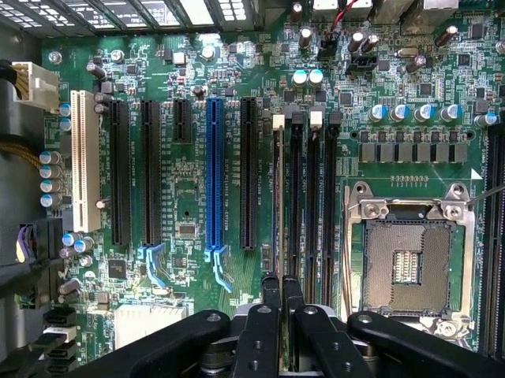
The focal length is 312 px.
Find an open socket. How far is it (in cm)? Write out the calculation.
Location: (410, 260)
Edges: (363, 260), (472, 261)
Span in the image = √((472 − 363)² + (261 − 260)²) = 109 px
True span ≈ 6.4 cm
Distance from the camera = focal length × true span / span in the image = 312 × 6.4 / 109 = 18.3 cm
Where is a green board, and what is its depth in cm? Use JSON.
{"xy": [190, 197], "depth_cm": 19.6}
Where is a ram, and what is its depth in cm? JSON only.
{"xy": [277, 204], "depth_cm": 18.9}
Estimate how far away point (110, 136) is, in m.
0.190
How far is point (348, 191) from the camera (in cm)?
18.5
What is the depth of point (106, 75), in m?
0.196
